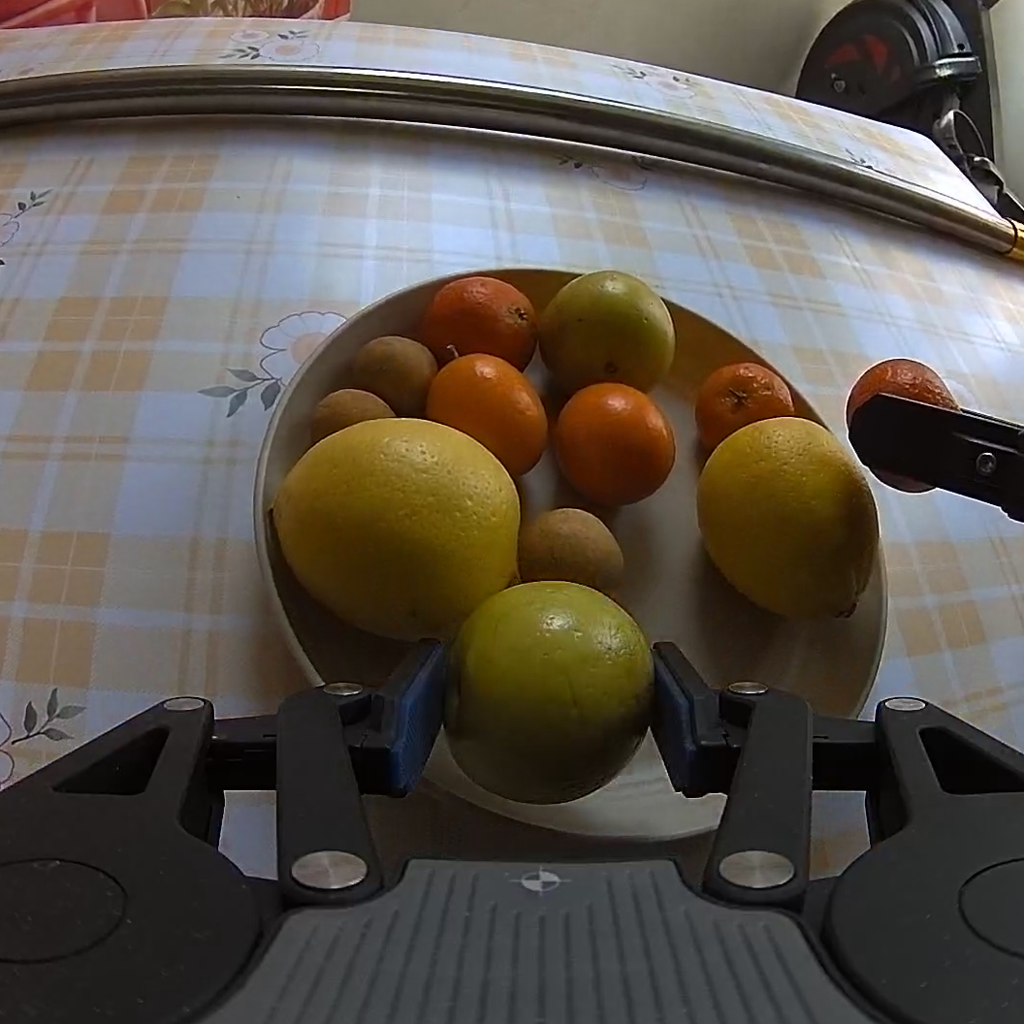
Prompt: will need to grip the orange @ [612, 439], how wide is it
(A) 1.3 centimeters
(B) 1.9 centimeters
(C) 3.8 centimeters
(D) 2.7 centimeters
Response: (C) 3.8 centimeters

Prompt: So how far away from us is the yellow-green round fruit @ [397, 518] in this picture?
(A) 6.1 centimeters
(B) 15.9 centimeters
(C) 9.8 centimeters
Response: (B) 15.9 centimeters

Prompt: Estimate the distance that separates the orange @ [612, 439] and the yellow-green round fruit @ [397, 518].
(A) 16.8 centimeters
(B) 7.9 centimeters
(C) 3.7 centimeters
Response: (B) 7.9 centimeters

Prompt: What's the camera depth reading for the bowl?
(A) 44.4 centimeters
(B) 11.2 centimeters
(C) 5.6 centimeters
(D) 22.3 centimeters
Response: (D) 22.3 centimeters

Prompt: Guess how far the orange @ [612, 439] is from the lens.
(A) 13.4 centimeters
(B) 8.5 centimeters
(C) 34.0 centimeters
(D) 21.4 centimeters
Response: (D) 21.4 centimeters

